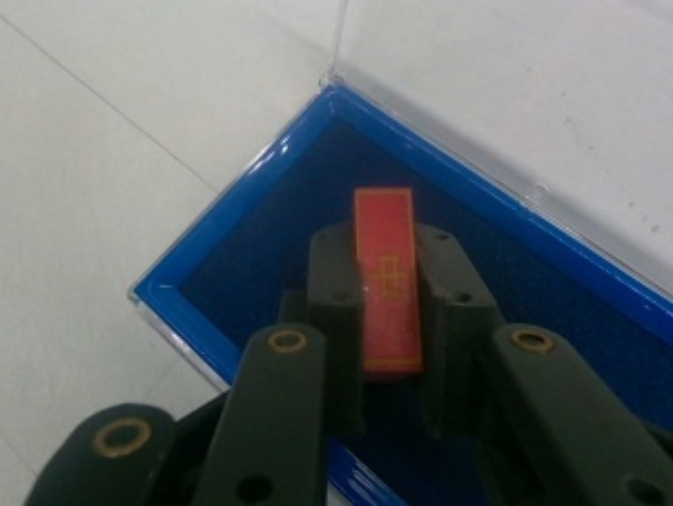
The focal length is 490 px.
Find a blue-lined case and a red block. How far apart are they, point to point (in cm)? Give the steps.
Blue-lined case: pixel (232, 239), depth ≈ 13.1 cm
Red block: pixel (386, 279), depth ≈ 9.0 cm
Offset in the image plane ≈ 3.8 cm
Depth offset = 13.1 - 9.0 = 4.1 cm
Straight-line distance = √(offset in the image plane² + depth offset²) = √(3.8² + 4.1²) = 5.6 cm
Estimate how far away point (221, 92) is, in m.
0.167
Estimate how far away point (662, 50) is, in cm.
15.6
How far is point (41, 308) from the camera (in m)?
0.146
